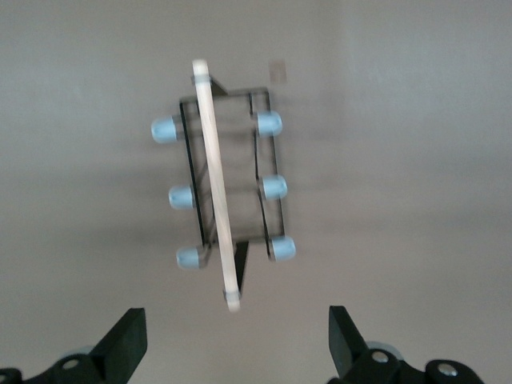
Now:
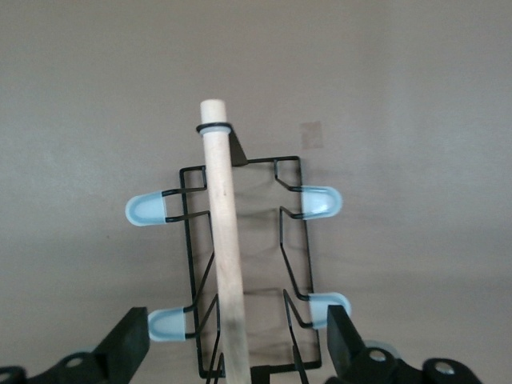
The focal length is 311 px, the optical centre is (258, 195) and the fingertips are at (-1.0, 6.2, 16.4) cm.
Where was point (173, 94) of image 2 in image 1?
[170, 38]
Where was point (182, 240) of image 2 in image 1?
[185, 154]
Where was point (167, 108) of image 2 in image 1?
[166, 50]
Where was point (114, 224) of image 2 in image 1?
[134, 143]
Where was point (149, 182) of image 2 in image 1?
[157, 110]
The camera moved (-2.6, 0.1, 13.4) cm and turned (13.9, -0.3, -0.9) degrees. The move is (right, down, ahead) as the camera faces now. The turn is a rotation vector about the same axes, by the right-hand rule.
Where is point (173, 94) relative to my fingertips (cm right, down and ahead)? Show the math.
In image 1: (170, 38)
Lens distortion: small
Without the rotation = (170, 38) rotated by (-13.9, 0.3, 0.9) degrees = (181, 123)
Disparity in y = 123 − 94 = 29 px
Pixels from centre = 123 − 195 = -72 px
Depth = (focal length × move down − pixels from centre × move ahead) ÷ disparity = (311 × 0.1 − (-72) × 13.4) ÷ 29 = (31.1 − (-964.8)) ÷ 29 = 995.9 ÷ 29 = 34.3 cm
Right of the camera ≈ -9.5 cm
Down from the camera ≈ -11.3 cm
Offset = (right, down, depth) − fingertips = (-9.5, -11.3, 34.3) − (-1.0, 6.2, 16.4) = (-8.5, -17.5, 17.9) cm
Between the fingers? no
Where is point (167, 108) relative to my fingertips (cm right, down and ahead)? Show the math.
In image 1: (166, 50)
Lens distortion: small
Without the rotation = (166, 50) rotated by (-13.9, 0.3, 0.9) degrees = (176, 133)
Disparity in y = 133 − 108 = 25 px
Pixels from centre = 133 − 195 = -62 px
Depth = (focal length × move down − pixels from centre × move ahead) ÷ disparity = (311 × 0.1 − (-62) × 13.4) ÷ 25 = (31.1 − (-830.8)) ÷ 25 = 861.9 ÷ 25 = 34.5 cm
Right of the camera = (x − centre x) × depth ÷ focal length = (167 − 258) × 34.5 ÷ 311 = -10.1 cm
Down from the camera = (y − centre y) × depth ÷ focal length = (108 − 195) × 34.5 ÷ 311 = -9.7 cm
Offset = (right, down, depth) − fingertips = (-10.1, -9.7, 34.5) − (-1.0, 6.2, 16.4) = (-9.1, -15.9, 18.1) cm
Between the fingers? no
